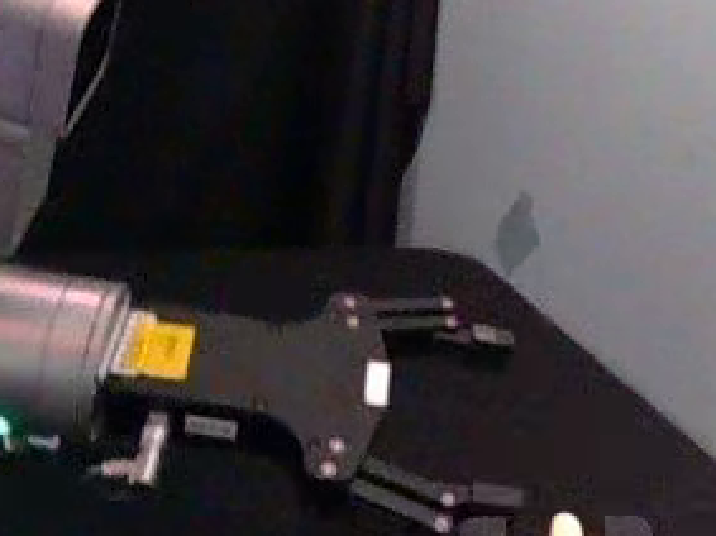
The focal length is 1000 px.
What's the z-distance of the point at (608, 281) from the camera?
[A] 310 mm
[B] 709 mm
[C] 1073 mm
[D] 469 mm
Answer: [B]
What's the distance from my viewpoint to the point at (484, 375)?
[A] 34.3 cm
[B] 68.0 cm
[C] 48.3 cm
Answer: [B]
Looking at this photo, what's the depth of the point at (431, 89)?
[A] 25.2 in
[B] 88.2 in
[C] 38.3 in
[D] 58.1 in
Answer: [C]
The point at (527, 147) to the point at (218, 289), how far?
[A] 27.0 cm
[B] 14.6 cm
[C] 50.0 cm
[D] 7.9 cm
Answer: [A]
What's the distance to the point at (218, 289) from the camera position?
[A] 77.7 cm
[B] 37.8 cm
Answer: [A]
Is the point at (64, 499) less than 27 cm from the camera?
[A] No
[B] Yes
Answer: [A]
